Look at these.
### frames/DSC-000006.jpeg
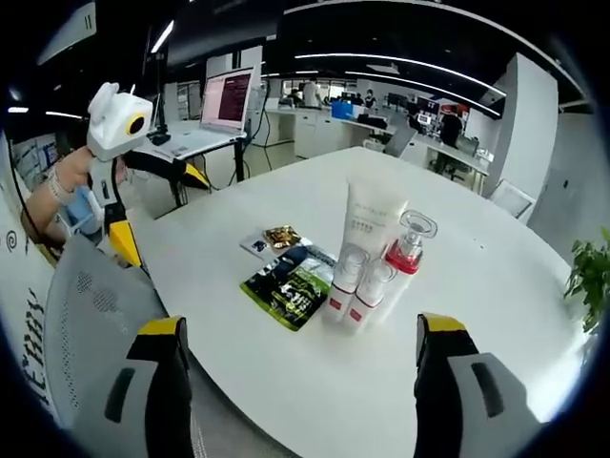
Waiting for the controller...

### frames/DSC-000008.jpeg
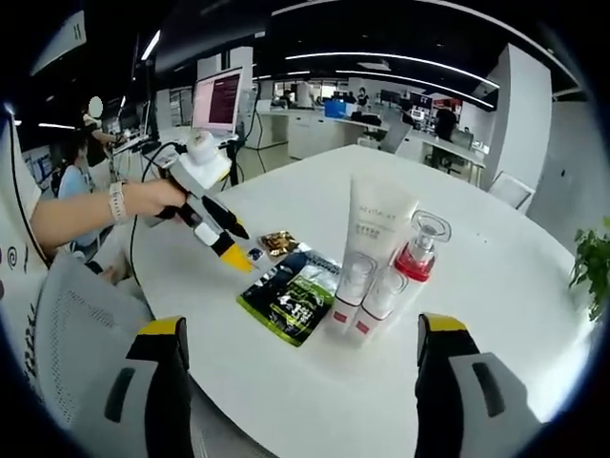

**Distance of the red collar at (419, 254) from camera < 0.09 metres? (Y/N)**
N

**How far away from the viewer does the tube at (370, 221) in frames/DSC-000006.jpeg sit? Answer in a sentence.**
The estimated depth of the tube at (370, 221) in frames/DSC-000006.jpeg from the camera is 0.191 metres.

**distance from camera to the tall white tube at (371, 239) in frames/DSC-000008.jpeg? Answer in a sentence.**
The camera is separated from the tall white tube at (371, 239) in frames/DSC-000008.jpeg by 0.174 metres.

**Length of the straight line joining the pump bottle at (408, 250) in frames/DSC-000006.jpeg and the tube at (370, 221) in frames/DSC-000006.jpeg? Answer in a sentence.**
The pump bottle at (408, 250) in frames/DSC-000006.jpeg and the tube at (370, 221) in frames/DSC-000006.jpeg are 0.048 metres apart.

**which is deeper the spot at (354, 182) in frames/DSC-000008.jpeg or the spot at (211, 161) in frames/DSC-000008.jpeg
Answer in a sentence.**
As for the spot at (354, 182) in frames/DSC-000008.jpeg and the spot at (211, 161) in frames/DSC-000008.jpeg, the farther away is the spot at (211, 161) in frames/DSC-000008.jpeg.

